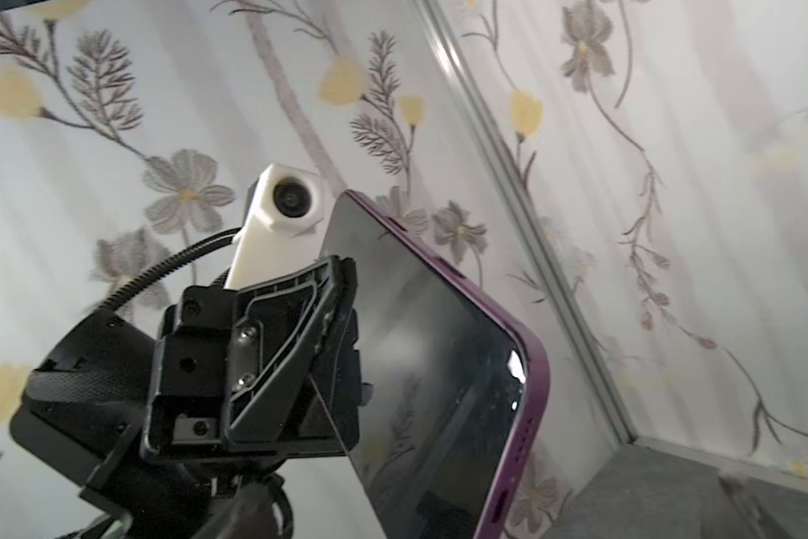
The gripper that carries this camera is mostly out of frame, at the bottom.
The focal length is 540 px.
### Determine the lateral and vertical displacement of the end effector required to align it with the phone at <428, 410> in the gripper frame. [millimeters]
Left 14 millimeters, then down 29 millimeters.

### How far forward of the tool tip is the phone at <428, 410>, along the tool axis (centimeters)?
5.0 centimeters.

